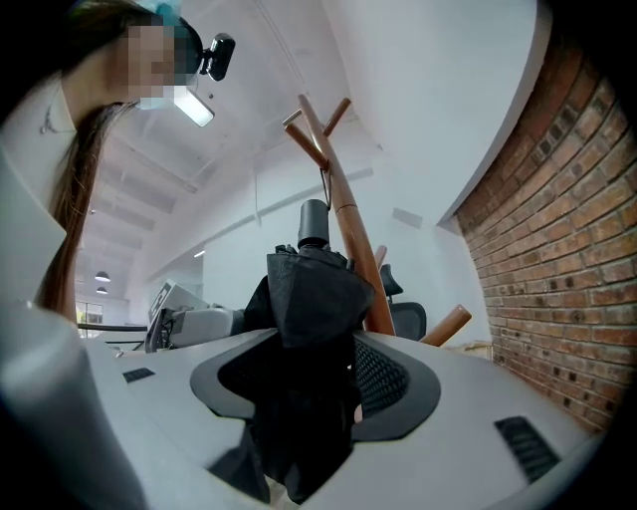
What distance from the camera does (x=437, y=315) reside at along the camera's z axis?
2.354 feet

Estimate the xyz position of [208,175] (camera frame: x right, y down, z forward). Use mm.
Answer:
(-1849, -1337, 2052)

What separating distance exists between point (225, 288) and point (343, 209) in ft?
5.388

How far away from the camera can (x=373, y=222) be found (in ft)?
3.589

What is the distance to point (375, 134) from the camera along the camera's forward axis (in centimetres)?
117.4

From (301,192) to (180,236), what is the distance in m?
2.274

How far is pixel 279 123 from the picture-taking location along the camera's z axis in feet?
5.050

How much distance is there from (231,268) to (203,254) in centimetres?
67.0

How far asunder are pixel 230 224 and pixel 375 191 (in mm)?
1580

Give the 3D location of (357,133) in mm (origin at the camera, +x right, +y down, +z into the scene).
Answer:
(435, -1306, 1345)

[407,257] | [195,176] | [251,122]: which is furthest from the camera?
[195,176]

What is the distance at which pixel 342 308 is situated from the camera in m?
0.097

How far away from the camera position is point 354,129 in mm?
1372

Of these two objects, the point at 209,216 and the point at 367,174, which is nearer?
the point at 367,174

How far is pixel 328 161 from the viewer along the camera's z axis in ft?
0.680

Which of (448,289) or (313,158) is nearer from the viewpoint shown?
(313,158)

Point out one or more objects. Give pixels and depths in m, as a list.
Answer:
- umbrella (309, 339): 0.091 m

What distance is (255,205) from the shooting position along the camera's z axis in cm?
153.3
